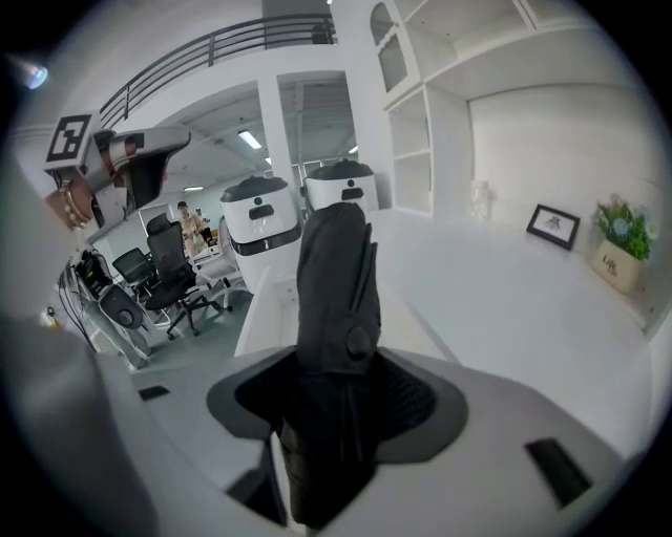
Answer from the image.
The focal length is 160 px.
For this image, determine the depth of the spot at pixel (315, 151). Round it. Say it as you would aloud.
Four hundred thirty-six centimetres.

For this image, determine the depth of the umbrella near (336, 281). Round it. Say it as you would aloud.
Ten centimetres.

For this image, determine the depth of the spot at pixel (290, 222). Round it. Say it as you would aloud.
One hundred twelve centimetres.

